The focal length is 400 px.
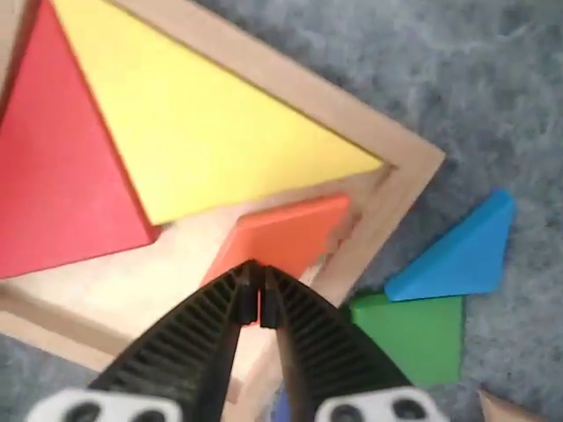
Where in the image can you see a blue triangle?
[457, 255]

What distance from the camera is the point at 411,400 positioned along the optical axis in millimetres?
74

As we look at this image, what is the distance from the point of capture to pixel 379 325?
0.129 m

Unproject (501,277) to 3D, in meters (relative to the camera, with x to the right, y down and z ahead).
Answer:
(0.073, 0.023, 0.130)

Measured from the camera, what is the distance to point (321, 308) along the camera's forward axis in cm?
10.2

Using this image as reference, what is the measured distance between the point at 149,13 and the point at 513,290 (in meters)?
0.136

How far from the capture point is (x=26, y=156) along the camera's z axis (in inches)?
4.41

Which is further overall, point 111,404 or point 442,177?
point 442,177

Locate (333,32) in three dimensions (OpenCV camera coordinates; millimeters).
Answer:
(15, -45, 105)

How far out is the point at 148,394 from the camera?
7.6cm

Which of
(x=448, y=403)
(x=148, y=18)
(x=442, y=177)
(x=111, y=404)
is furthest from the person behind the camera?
(x=448, y=403)

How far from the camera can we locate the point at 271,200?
0.120m

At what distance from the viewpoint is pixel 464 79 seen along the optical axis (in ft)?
0.356

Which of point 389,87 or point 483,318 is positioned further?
point 483,318

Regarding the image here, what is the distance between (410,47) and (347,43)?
1.6 centimetres

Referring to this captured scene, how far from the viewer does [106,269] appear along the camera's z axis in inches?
5.20

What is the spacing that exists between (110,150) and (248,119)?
38 mm

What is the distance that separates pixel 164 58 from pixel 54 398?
0.254ft
